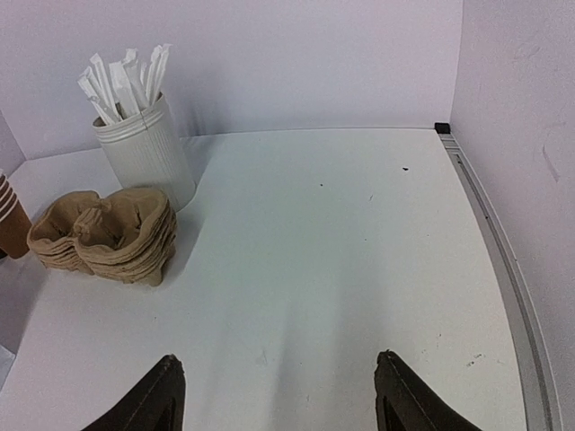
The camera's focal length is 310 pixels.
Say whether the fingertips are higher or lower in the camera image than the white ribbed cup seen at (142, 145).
lower

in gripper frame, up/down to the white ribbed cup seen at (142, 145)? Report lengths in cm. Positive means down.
-1.1

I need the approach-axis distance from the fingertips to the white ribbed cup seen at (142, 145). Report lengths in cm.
29.3

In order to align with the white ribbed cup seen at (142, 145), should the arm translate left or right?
left

